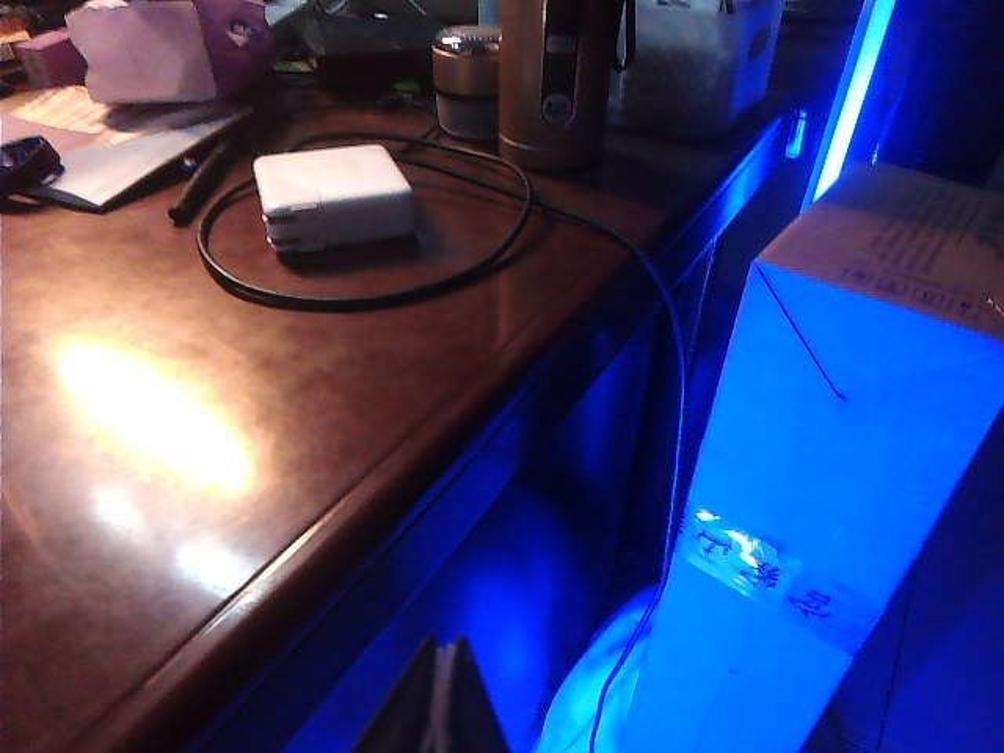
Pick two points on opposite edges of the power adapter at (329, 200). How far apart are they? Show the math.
Physical size ≈ 8.0 cm
Endpoints: (261, 208), (413, 191)
Size in the image = √((413 − 261)² + (208 − 191)²) = 153 px
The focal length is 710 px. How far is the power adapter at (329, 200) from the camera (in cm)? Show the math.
Depth = focal length × physical size ÷ size in the image = 710 × 8.0 ÷ 153 = 37.1 cm
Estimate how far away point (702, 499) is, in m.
0.416
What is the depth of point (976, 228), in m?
0.361
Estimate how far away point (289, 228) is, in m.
0.379
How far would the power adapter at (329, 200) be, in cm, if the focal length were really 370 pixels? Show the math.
Depth = focal length × physical size ÷ size in the image = 370 × 8.0 ÷ 153 = 19.3 cm
